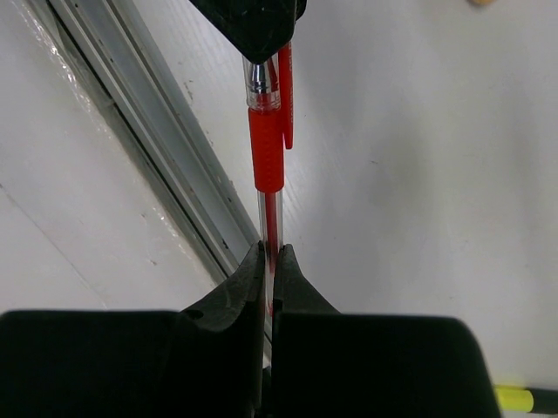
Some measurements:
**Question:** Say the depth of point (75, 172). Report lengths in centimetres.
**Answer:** 28.8cm

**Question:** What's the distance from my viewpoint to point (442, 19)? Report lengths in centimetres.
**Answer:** 19.2cm

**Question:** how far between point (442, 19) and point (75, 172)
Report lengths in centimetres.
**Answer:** 29.5cm

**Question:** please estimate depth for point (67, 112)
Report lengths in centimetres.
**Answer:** 26.0cm

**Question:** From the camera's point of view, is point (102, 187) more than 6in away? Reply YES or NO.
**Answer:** YES

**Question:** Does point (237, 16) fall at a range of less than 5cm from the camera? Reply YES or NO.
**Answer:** NO

